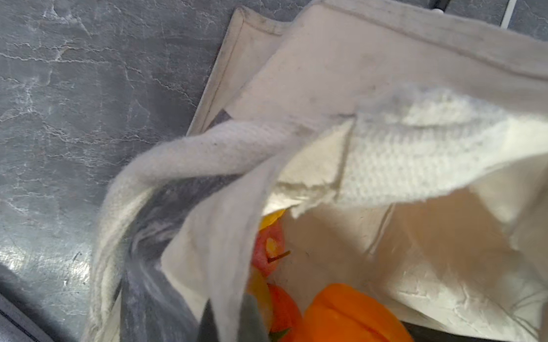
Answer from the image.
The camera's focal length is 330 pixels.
In camera coordinates, point (165,18) has a depth of 10.6 inches.
Of the two, point (171,104) and point (43,75), the farther is point (171,104).
The estimated distance from point (43,75) to point (121,45) is 2.6 inches.
As the crow flies, point (171,104) to point (165,18) is 2.8 inches.
The camera depth at point (121,45) is 10.1 inches.
Going straight from point (99,103) to point (154,51) covers 2.5 inches.
